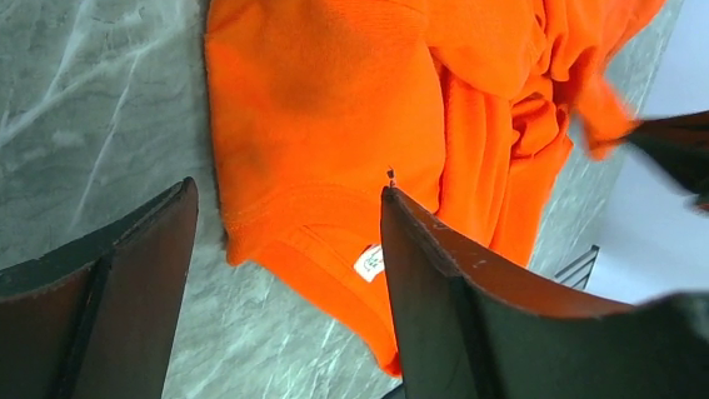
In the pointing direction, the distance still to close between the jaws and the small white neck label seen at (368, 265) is 0.04 metres.
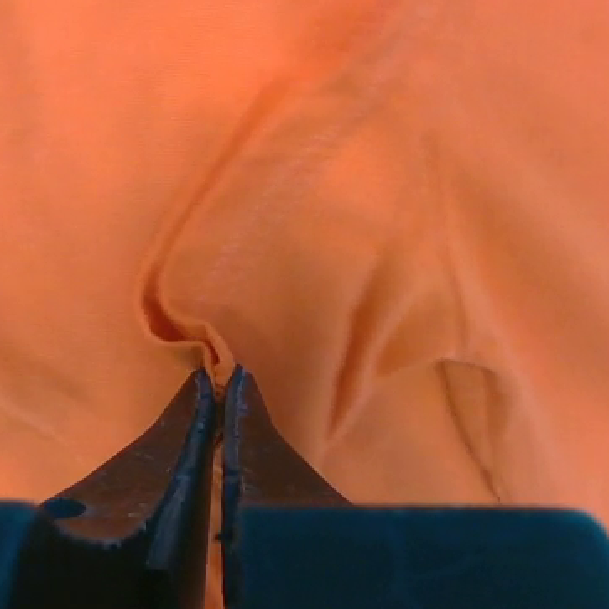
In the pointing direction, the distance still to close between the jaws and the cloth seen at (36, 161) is 0.03 metres.
